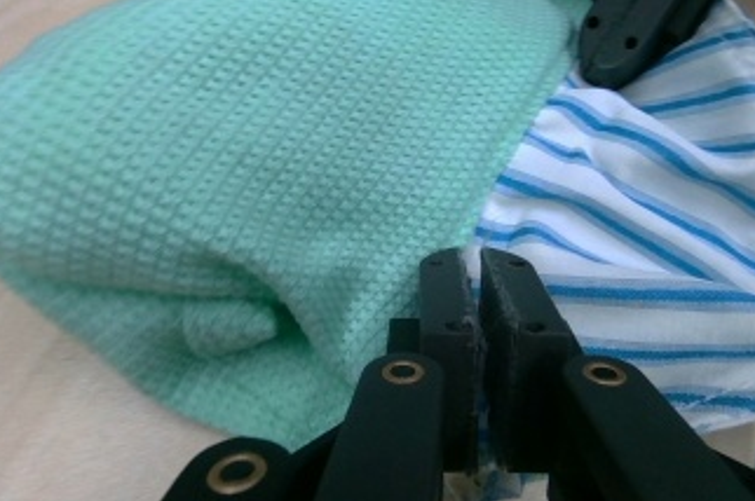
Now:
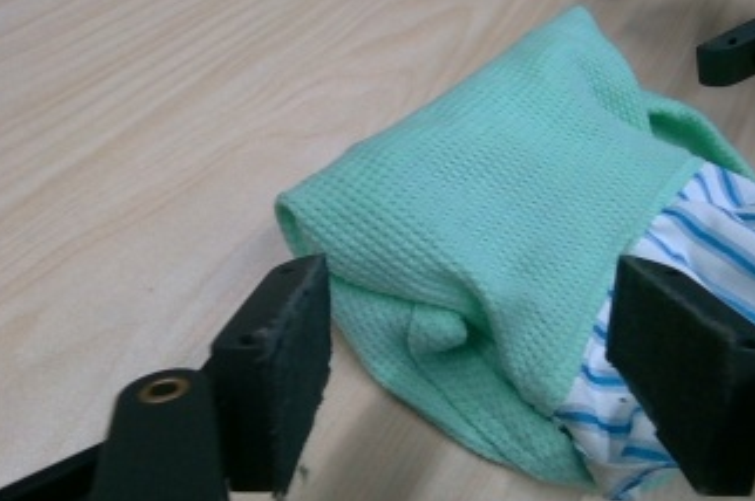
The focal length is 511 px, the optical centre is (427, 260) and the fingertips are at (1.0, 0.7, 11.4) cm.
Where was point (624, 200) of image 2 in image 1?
[495, 92]
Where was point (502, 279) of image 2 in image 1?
[310, 241]
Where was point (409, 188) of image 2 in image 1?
[126, 114]
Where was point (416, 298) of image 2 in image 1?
[177, 292]
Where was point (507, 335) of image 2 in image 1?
[322, 326]
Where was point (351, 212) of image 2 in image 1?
[20, 171]
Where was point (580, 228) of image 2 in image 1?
[433, 142]
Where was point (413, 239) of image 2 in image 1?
[142, 208]
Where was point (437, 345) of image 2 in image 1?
[233, 345]
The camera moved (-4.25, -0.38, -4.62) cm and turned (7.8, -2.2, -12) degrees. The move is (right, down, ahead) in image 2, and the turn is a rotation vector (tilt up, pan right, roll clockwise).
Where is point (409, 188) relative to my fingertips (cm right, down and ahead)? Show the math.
Match in image 1: (126, 114)
Lens distortion: small
With the camera's turn undone = (126, 114) rotated by (-7.8, 2.2, 12) degrees = (189, 135)
Disparity in x = 189 - 409 = -220 px
Pixels from centre = 189 - 427 = -238 px
Depth = (focal length * move right - pixels from centre * move ahead) / disparity = (511 * (-4.25) - (-238) * (-4.62)) / (-220) = (-2171.75 - 1099.56) / (-220) = -3271.31 / (-220) = 14.9 cm
Right of the camera = (x - centre x) * depth / focal length = (409 - 427) * 14.9 / 511 = -0.5 cm
Down from the camera = (y - centre y) * depth / focal length = (188 - 260) * 14.9 / 511 = -2.1 cm
Offset = (right, down, depth) - fingertips = (-0.5, -2.1, 14.9) - (1.0, 0.7, 11.4) = (-1.5, -2.8, 3.5) cm
Between the fingers? no
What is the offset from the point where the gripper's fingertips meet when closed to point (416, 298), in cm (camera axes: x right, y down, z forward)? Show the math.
Match in image 1: (177, 292)
Lens distortion: small
With the camera's turn undone = (177, 292) rotated by (-7.8, 2.2, 12) degrees = (190, 310)
Disparity in x = 190 - 416 = -226 px
Pixels from centre = 190 - 427 = -237 px
Depth = (focal length * move right - pixels from centre * move ahead) / disparity = (511 * (-4.25) - (-237) * (-4.62)) / (-226) = (-2171.75 - 1094.94) / (-226) = -3266.69 / (-226) = 14.5 cm
Right of the camera = (x - centre x) * depth / focal length = (416 - 427) * 14.5 / 511 = -0.3 cm
Down from the camera = (y - centre y) * depth / focal length = (298 - 260) * 14.5 / 511 = 1.1 cm
Offset = (right, down, depth) - fingertips = (-0.3, 1.1, 14.5) - (1.0, 0.7, 11.4) = (-1.3, 0.4, 3.1) cm
Between the fingers? no
